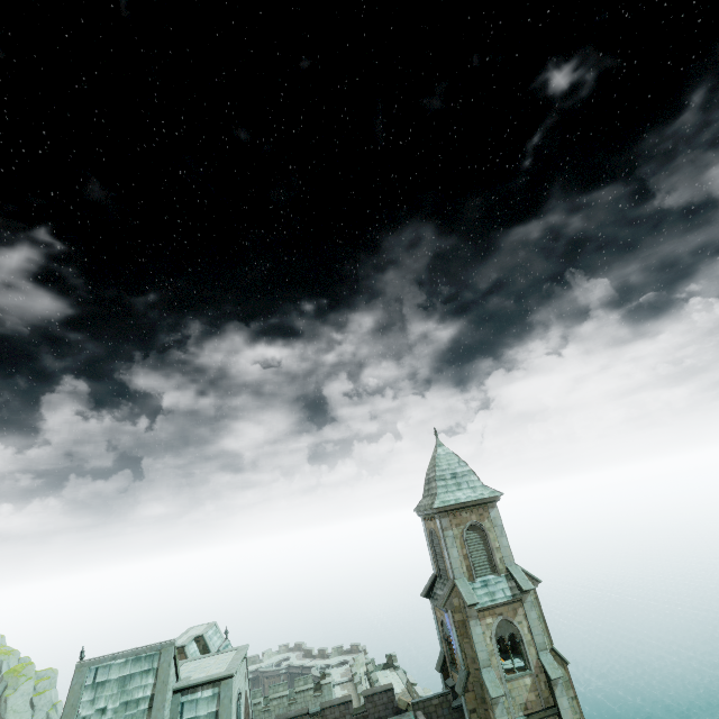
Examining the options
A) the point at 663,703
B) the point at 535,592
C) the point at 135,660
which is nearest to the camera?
the point at 135,660

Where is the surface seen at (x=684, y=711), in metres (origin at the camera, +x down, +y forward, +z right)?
(74.95, 76.50, 69.21)

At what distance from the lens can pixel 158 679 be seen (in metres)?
21.5

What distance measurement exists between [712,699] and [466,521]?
4095 inches

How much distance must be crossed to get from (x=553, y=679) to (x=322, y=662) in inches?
2326

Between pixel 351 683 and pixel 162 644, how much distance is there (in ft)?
155

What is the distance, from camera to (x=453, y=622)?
24594 millimetres

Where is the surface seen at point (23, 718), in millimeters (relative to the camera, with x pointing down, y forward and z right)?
(59282, 59375, -55571)

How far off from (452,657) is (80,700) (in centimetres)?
2368

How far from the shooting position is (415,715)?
2384 centimetres

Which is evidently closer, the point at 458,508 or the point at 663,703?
the point at 458,508

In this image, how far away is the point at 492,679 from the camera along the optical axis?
22.5 metres

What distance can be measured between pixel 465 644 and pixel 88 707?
22.9 meters

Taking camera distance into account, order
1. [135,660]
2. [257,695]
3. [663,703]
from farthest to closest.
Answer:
[663,703]
[257,695]
[135,660]

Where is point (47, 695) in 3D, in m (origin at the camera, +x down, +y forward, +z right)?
(58.20, 62.19, -53.93)

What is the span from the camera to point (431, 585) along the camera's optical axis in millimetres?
28969

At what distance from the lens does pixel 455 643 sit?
24.7m

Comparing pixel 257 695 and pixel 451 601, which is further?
pixel 257 695

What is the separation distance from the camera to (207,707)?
21703mm

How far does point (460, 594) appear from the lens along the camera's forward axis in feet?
81.9

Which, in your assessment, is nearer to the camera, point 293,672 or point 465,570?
point 465,570

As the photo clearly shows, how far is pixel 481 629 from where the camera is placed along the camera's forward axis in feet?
78.1

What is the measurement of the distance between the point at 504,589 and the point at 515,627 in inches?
86.9
